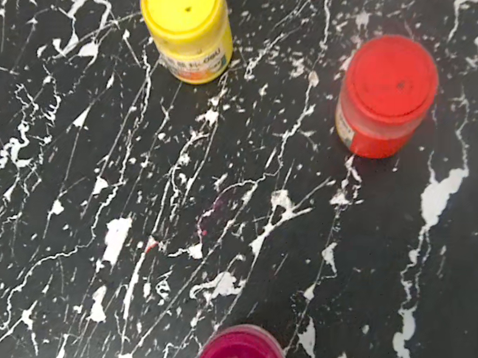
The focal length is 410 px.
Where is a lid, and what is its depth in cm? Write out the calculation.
Location: (390, 80)
Edge pixels: (352, 59), (432, 100)
Size in the image = sqrt((432 - 352)^2 + (100 - 59)^2) = 90 px
Physical size ≈ 3.2 cm
Depth = focal length * physical size / size in the image = 410 * 3.2 / 90 = 14.6 cm
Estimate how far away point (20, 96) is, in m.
0.194
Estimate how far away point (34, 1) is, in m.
0.201
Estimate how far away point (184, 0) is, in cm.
15.9
